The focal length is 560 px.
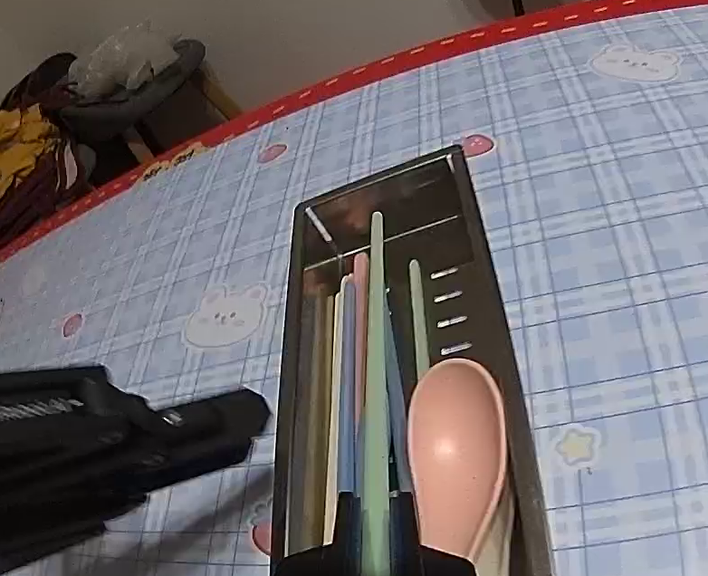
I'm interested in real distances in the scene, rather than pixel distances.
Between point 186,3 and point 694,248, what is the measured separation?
122.8 centimetres

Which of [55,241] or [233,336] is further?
[55,241]

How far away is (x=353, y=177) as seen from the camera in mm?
381

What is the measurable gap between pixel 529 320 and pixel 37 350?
1.413ft

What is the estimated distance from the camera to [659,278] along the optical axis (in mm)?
226

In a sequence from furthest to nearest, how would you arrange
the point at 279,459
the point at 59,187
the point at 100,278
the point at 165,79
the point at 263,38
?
the point at 263,38
the point at 165,79
the point at 59,187
the point at 100,278
the point at 279,459

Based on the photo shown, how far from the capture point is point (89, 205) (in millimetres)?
613

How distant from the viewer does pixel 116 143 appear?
1.088 metres

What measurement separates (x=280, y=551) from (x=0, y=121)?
45.32 inches

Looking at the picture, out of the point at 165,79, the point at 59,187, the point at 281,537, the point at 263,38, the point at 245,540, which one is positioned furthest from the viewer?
the point at 263,38

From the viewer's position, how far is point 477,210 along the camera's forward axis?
9.60 inches

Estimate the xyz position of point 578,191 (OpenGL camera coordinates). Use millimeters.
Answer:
(120, 55, -281)

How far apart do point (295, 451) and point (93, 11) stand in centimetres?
132.3

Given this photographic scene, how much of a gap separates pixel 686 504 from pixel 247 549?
189 millimetres

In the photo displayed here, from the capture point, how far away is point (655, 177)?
0.264 m

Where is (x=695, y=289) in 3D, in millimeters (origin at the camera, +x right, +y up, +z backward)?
(151, 4, -214)

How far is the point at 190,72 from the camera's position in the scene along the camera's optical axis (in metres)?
1.067

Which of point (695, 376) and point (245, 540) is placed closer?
point (695, 376)

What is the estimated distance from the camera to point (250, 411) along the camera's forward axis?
18.4 centimetres

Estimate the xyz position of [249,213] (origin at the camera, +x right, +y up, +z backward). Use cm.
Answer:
(-7.8, 5.7, -41.3)

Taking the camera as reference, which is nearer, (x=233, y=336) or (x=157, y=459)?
(x=157, y=459)

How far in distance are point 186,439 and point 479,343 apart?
5.52 inches

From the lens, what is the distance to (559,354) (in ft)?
0.743
